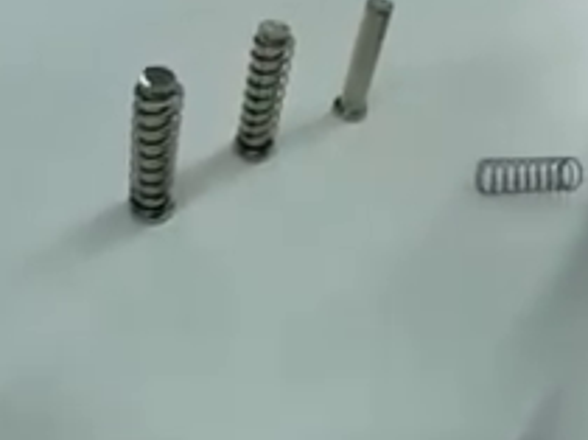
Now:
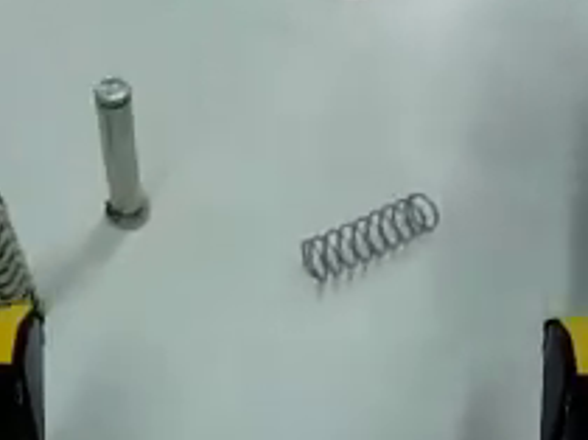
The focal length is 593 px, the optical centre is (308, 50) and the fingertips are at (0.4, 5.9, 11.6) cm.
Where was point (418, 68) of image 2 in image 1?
[587, 79]
